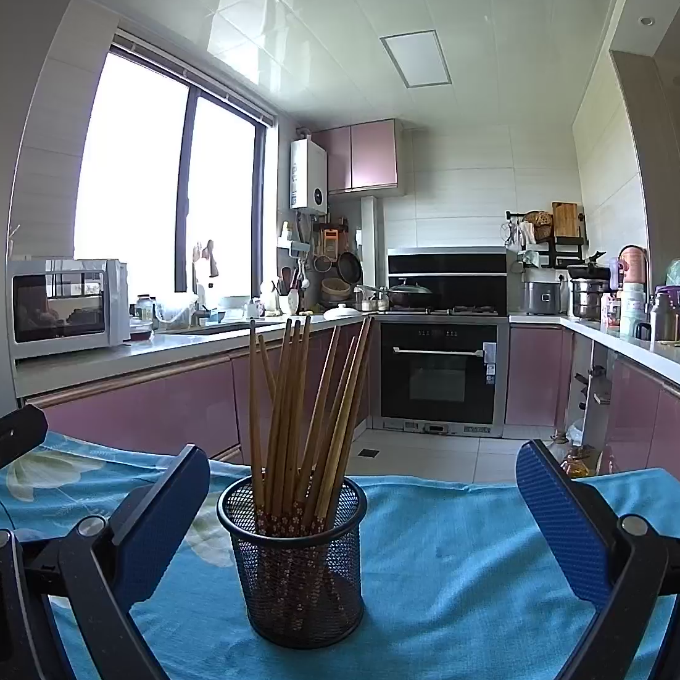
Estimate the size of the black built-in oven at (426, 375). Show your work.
Physical span ≈ 80.4 cm
Endpoints: (379, 373), (504, 379)
Apparent span = sqrt((504 - 379)^2 + (379 - 373)^2) = 125 px
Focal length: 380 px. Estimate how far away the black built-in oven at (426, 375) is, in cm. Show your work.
Distance from the camera = focal length * physical span / apparent span = 380 * 80.4 / 125 = 244.4 cm
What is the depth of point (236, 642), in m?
0.177
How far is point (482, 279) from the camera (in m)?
2.554
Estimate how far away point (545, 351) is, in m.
2.087
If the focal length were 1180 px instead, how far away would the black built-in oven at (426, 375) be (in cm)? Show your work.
Distance from the camera = focal length * physical span / apparent span = 1180 * 80.4 / 125 = 759.0 cm
